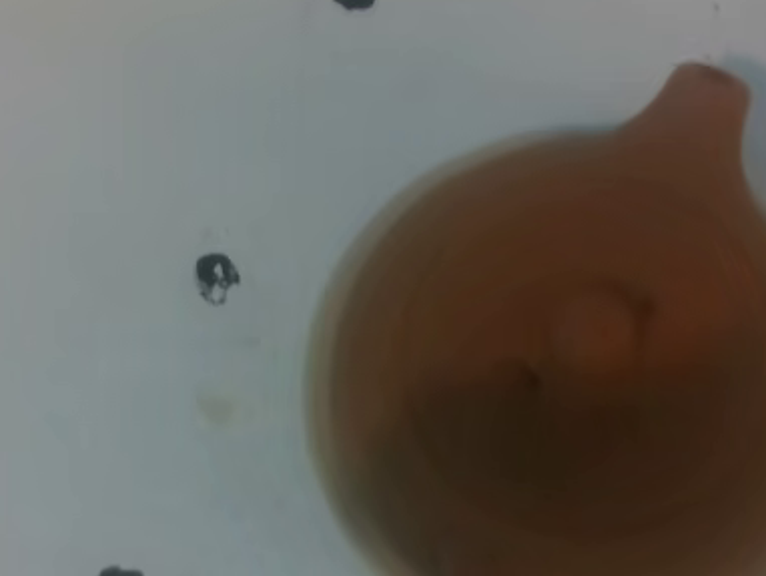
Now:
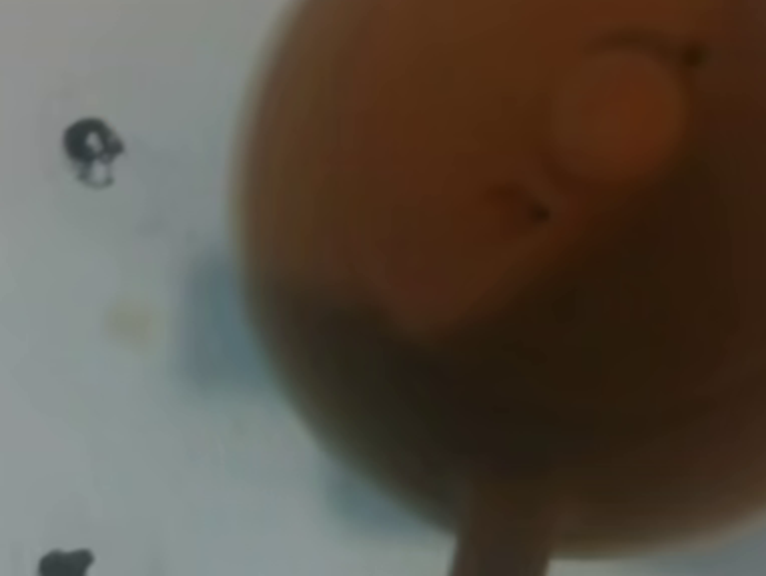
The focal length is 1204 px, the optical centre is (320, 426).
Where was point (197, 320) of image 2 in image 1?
[265, 417]
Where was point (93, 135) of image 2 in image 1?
[218, 266]
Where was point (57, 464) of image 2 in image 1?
[132, 503]
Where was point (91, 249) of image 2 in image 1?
[197, 349]
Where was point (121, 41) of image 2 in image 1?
[256, 205]
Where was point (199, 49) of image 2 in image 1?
[312, 224]
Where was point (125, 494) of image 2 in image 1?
[179, 537]
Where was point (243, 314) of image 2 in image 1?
[301, 420]
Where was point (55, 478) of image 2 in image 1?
[128, 513]
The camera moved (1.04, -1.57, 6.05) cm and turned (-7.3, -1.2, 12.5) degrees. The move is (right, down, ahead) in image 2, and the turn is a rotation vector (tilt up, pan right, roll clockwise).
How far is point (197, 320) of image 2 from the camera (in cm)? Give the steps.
In image 1: (265, 417)
Lens distortion: small
Corrected for the turn = (265, 417) rotated by (7.3, 1.2, -12.5) degrees = (272, 273)
Shift in x = 272 − 197 = 75 px
Pixels from centre = 272 − 320 = -48 px
Depth = (focal length × move right − pixels from centre × move ahead) ÷ shift = (1204 × 1.04 − (-48) × 6.05) ÷ 75 = (1252.16 − (-290.4)) ÷ 75 = 1542.56 ÷ 75 = 20.6 cm
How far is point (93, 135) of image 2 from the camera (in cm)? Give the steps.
In image 1: (218, 266)
Lens distortion: small
Corrected for the turn = (218, 266) rotated by (7.3, 1.2, -12.5) degrees = (191, 132)
Shift in x = 191 − 93 = 98 px
Pixels from centre = 191 − 320 = -129 px
Depth = (focal length × move right − pixels from centre × move ahead) ÷ shift = (1204 × 1.04 − (-129) × 6.05) ÷ 98 = (1252.16 − (-780.45)) ÷ 98 = 2032.61 ÷ 98 = 20.7 cm
